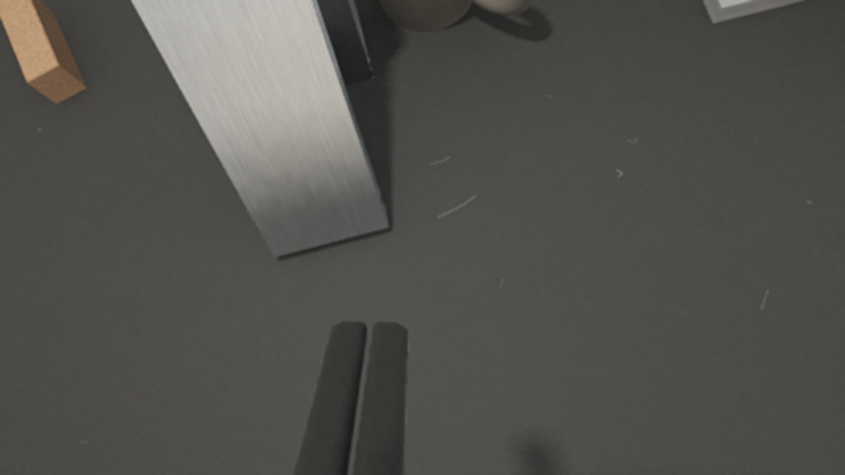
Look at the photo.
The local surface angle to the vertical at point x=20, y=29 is 90 degrees.
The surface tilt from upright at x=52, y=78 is 1 degree.
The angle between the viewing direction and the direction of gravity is 17 degrees.
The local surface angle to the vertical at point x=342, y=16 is 0 degrees.
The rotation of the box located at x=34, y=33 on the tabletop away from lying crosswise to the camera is 60 degrees.
